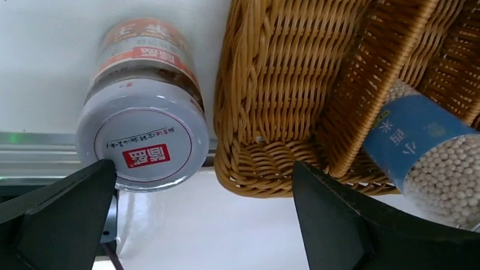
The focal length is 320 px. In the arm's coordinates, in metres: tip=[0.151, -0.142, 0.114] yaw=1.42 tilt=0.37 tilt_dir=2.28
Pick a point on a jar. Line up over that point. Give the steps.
Jar: at (142, 121)
Where the gripper would land: (196, 152)
Offset right in the picture ≈ -0.025 m
Offset up in the picture ≈ 0.023 m
Picture right, in the arm's axes = (cos(yaw), sin(yaw)) = (cos(1.42), sin(1.42)) = (0.150, 0.989)
Picture up, in the arm's axes = (-sin(yaw), cos(yaw)) = (-0.989, 0.150)
Move = offset right · picture right + offset up · picture up = -0.025 · (0.150, 0.989) + 0.023 · (-0.989, 0.150) = (-0.026, -0.021) m
Goal = tip + move = (0.151, -0.142) + (-0.026, -0.021) = (0.125, -0.163) m
Length of the move = √((-0.026)² + (-0.021)²) = 0.033 m
Lined up already (within 0.02 m)? 0.033 ≥ 0.02, so no
